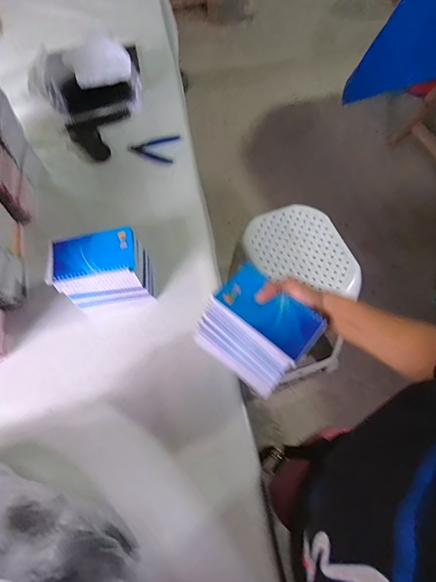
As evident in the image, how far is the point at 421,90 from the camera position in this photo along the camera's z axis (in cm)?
149.9

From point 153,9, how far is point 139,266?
91.0 centimetres

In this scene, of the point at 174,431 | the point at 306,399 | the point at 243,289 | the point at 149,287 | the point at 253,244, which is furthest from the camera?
the point at 306,399

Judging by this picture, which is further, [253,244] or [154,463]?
[253,244]

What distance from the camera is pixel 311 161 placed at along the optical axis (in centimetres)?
176.6

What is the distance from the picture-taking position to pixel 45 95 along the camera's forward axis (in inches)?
30.31

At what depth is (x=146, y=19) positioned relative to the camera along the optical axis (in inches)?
40.30

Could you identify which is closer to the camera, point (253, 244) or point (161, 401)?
point (161, 401)

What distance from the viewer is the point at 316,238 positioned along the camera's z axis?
3.087 ft

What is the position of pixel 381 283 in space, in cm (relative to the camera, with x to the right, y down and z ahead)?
(79.7, -3.5, 172.8)

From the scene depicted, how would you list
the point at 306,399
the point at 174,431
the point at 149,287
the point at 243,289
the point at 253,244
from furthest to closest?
the point at 306,399
the point at 253,244
the point at 149,287
the point at 174,431
the point at 243,289

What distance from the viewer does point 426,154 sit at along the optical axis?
64.08 inches

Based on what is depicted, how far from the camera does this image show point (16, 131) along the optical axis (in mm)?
703

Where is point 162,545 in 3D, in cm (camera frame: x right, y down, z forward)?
(-7.0, 32.0, 44.7)

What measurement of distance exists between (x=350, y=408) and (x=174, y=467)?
997 mm

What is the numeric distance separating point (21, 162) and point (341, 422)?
129.1 centimetres

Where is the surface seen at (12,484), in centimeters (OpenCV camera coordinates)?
(-25.1, 23.7, 43.6)

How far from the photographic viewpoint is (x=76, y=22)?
1012 mm

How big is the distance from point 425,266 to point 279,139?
2.946ft

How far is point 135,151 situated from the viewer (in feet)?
2.564

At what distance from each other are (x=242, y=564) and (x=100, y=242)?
1.587 ft

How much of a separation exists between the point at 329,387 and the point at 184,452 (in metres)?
0.923
